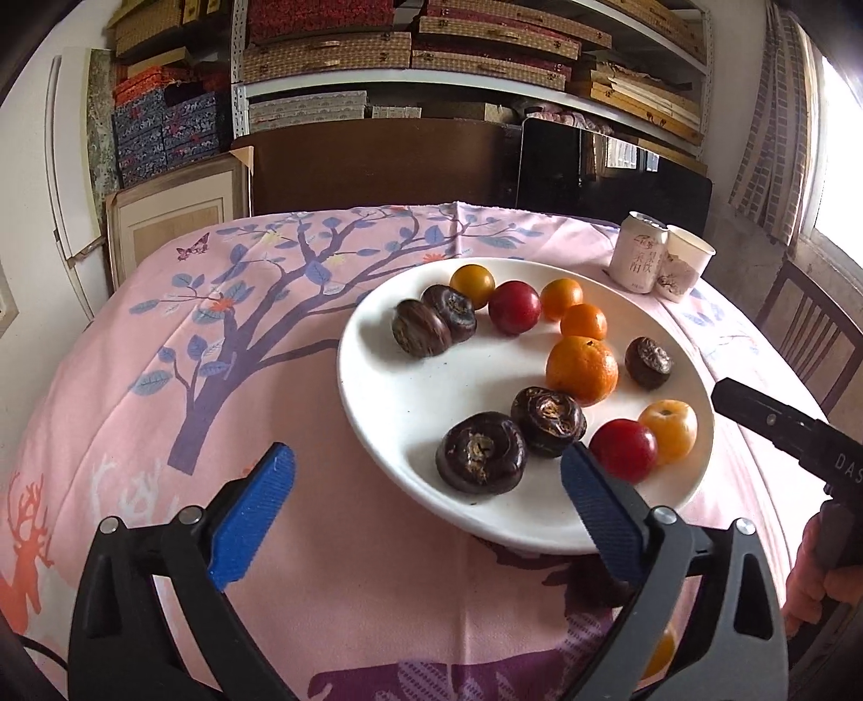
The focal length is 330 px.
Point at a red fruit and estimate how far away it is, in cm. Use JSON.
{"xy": [513, 305], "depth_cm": 23.4}
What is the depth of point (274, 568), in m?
0.120
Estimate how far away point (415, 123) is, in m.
0.850
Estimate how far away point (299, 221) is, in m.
0.421
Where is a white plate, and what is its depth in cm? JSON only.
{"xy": [403, 403], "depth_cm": 19.4}
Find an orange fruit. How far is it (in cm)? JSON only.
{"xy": [580, 366], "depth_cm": 17.7}
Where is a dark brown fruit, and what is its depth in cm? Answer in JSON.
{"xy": [480, 456], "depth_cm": 14.5}
